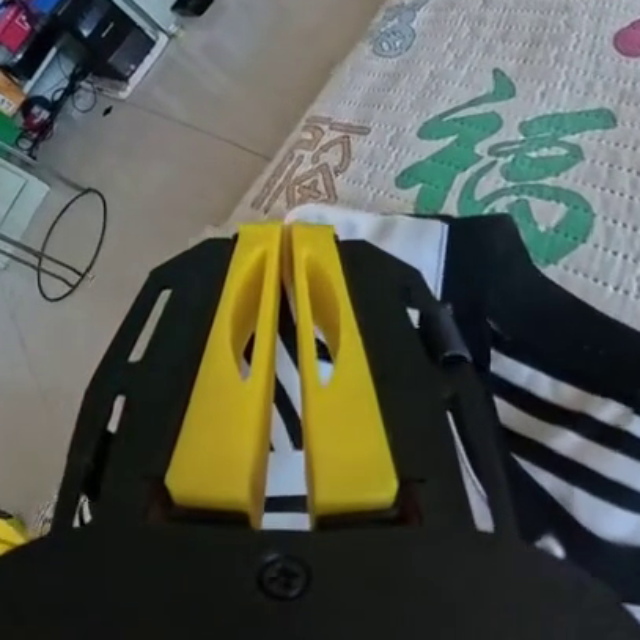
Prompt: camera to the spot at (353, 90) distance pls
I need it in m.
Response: 0.272 m

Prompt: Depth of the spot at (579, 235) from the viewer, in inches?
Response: 6.7 in

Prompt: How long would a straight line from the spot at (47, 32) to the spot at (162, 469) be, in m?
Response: 1.878 m

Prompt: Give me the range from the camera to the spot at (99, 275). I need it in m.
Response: 1.126 m

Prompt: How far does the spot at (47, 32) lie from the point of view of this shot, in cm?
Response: 123.0 cm

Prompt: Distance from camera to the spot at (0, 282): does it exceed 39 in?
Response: yes

